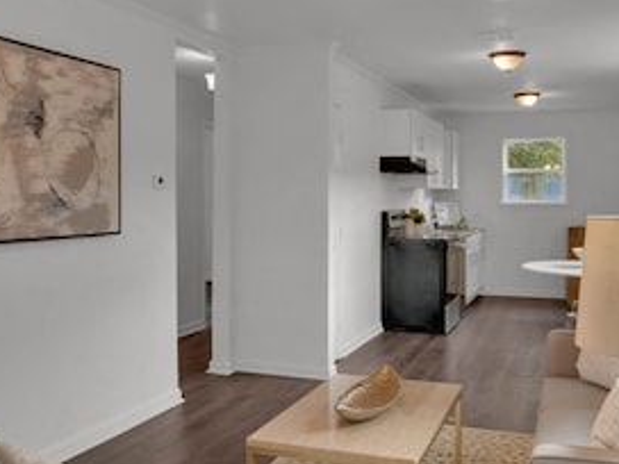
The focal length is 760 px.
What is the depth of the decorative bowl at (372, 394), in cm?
322.5
